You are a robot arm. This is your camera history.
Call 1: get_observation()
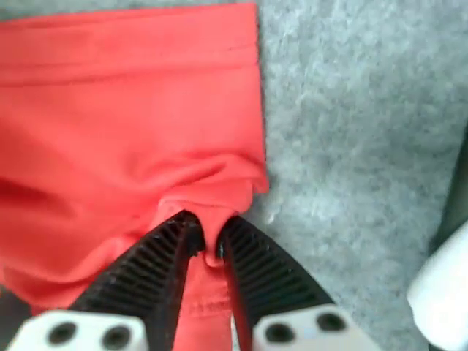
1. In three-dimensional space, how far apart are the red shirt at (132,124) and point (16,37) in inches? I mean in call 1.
Approx. 1.8 in.
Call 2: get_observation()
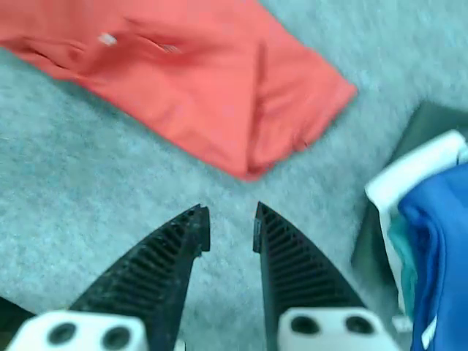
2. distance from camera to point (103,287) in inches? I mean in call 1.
Approx. 3.4 in.
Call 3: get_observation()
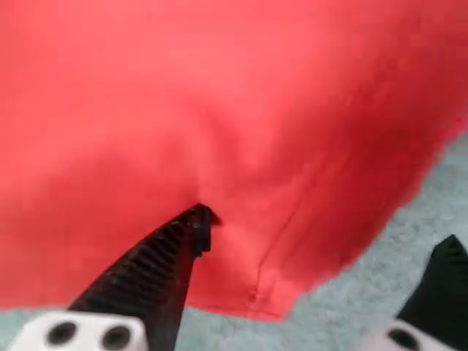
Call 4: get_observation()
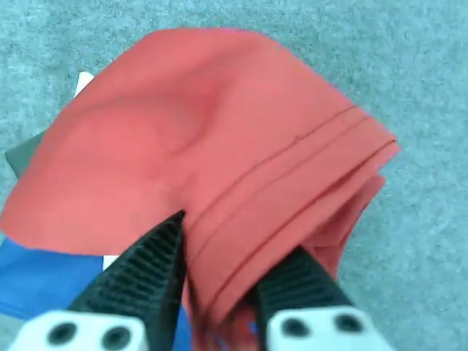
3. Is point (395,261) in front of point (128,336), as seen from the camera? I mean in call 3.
No.
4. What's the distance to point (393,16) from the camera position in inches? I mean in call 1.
Approx. 4.0 in.
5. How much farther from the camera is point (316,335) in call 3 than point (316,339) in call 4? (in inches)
4.2 in.
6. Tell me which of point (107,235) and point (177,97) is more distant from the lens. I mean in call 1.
Point (107,235).
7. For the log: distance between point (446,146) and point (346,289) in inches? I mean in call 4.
Approx. 6.7 in.
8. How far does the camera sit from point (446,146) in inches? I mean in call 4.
Approx. 12.8 in.
